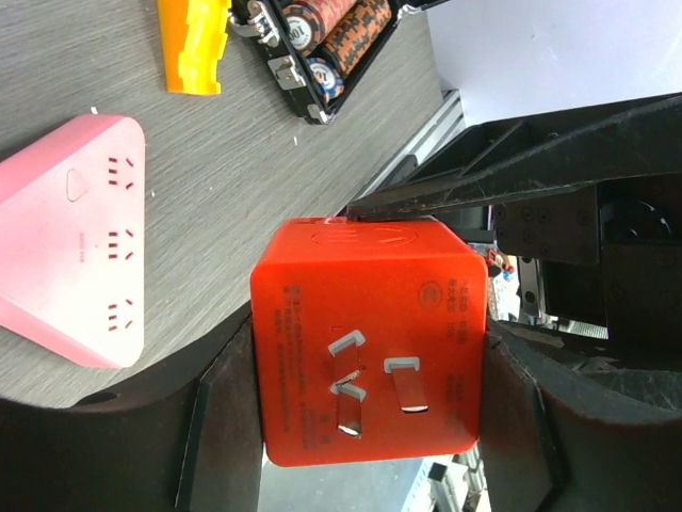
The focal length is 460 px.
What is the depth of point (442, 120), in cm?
74.1
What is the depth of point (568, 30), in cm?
66.1
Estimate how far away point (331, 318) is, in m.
0.114
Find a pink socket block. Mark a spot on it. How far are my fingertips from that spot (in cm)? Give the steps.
Where the fingertips would meet: pixel (377, 314), depth ≈ 14.9 cm
Pink socket block: pixel (41, 224), depth ≈ 21.3 cm
Forward = object depth - fingertip depth = 21.3 - 14.9 = 6.4 cm
Right of the fingertips ≈ -15.9 cm
Down from the fingertips ≈ -3.3 cm
Total distance = √(forward² + right² + down²) = √(6.4² + (-15.9)² + (-3.3)²) = 17.5 cm
